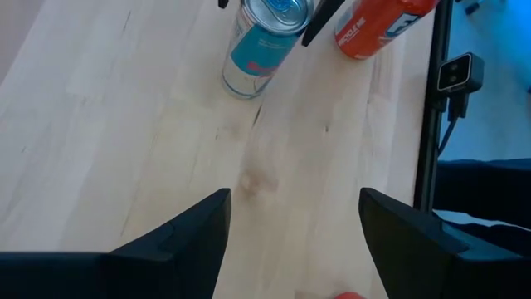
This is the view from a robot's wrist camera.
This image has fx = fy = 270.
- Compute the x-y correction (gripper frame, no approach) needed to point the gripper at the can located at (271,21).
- 0.8 cm to the left, then 7.7 cm up.
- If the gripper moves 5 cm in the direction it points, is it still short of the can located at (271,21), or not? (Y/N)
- Y.
